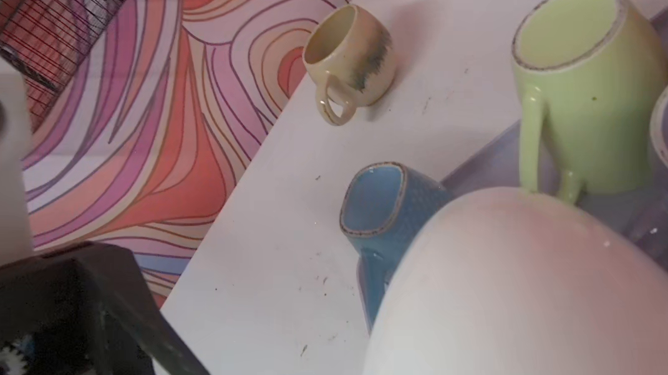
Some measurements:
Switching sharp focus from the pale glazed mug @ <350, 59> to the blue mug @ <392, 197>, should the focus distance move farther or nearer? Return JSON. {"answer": "nearer"}
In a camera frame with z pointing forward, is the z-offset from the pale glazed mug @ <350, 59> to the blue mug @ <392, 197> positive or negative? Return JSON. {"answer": "negative"}
